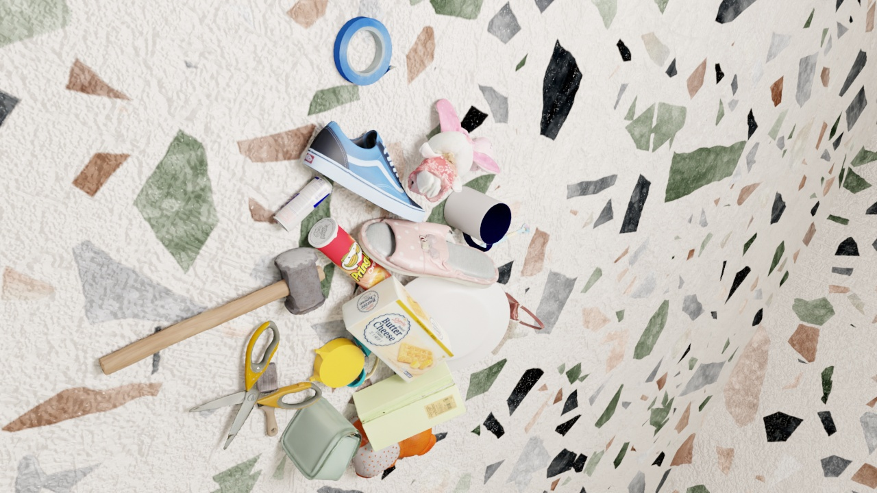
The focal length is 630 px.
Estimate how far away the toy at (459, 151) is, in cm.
100.6
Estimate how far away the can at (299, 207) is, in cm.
92.8
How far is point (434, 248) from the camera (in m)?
1.030
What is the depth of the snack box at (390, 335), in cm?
108.3
